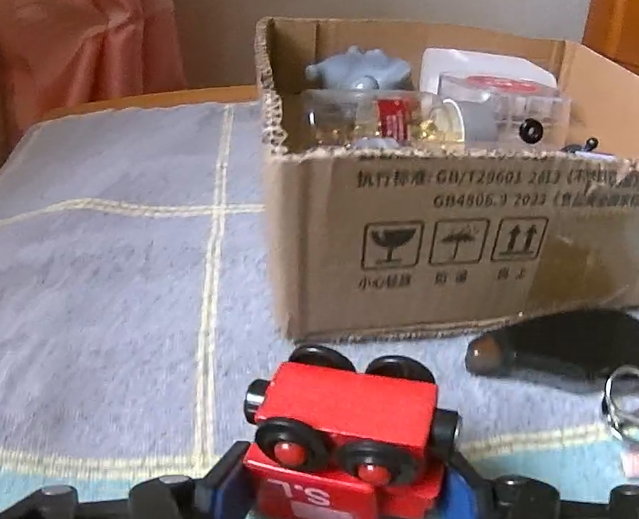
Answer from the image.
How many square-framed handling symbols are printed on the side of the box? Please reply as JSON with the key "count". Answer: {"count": 3}
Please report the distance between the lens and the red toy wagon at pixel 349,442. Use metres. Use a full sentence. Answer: The red toy wagon at pixel 349,442 is at a depth of 0.119 m.
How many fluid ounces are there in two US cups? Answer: 16 fluid ounces
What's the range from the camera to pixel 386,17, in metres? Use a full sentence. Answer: Along the camera's viewing axis, pixel 386,17 is 0.894 m out.
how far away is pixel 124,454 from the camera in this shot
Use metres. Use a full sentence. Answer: Pixel 124,454 lies at roughly 0.161 m from the camera.
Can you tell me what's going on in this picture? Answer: A red toy wagon lies upside down at the gripper on a cloth-covered surface, with an open cardboard box of small items behind it and a dark object to the right.
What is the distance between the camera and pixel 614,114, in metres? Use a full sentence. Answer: Pixel 614,114 sits 0.343 m from the camera.
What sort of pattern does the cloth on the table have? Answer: Pale yellow lines crossing like a grid
